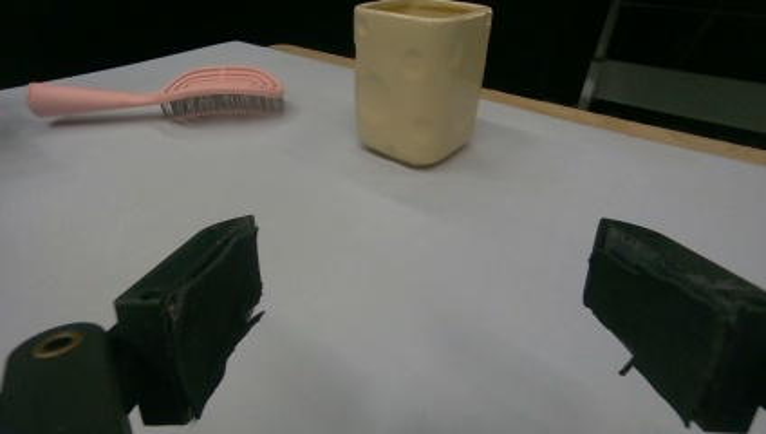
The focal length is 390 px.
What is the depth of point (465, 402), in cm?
16.1
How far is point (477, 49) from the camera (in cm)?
28.7
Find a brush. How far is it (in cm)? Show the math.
Pixel: (183, 94)
Edge pixels: (28, 104), (280, 87)
Span in pixels = √((280 - 28)² + (104 - 87)²) = 253 px
True span ≈ 22.4 cm
Distance from the camera = focal length · true span / span in pixels = 390 · 22.4 / 253 = 34.5 cm
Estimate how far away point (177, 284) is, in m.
0.063
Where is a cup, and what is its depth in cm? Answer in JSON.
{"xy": [420, 82], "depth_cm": 27.0}
